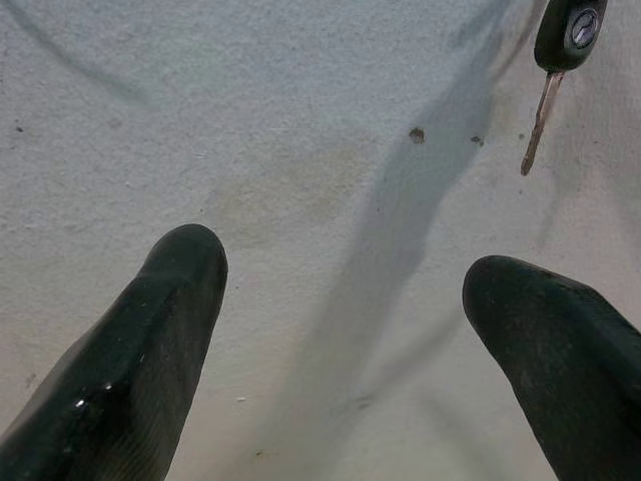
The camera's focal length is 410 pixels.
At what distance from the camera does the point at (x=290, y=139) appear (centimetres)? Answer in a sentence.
The point at (x=290, y=139) sits 17.5 cm from the camera.
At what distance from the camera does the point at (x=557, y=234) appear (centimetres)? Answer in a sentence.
The point at (x=557, y=234) sits 24.6 cm from the camera.
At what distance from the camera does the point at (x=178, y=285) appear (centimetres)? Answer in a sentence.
The point at (x=178, y=285) sits 7.2 cm from the camera.
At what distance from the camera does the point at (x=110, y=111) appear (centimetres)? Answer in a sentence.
The point at (x=110, y=111) sits 15.0 cm from the camera.
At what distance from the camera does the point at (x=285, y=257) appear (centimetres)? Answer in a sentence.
The point at (x=285, y=257) sits 20.2 cm from the camera.
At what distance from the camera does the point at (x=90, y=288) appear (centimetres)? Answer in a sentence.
The point at (x=90, y=288) sits 18.0 cm from the camera.
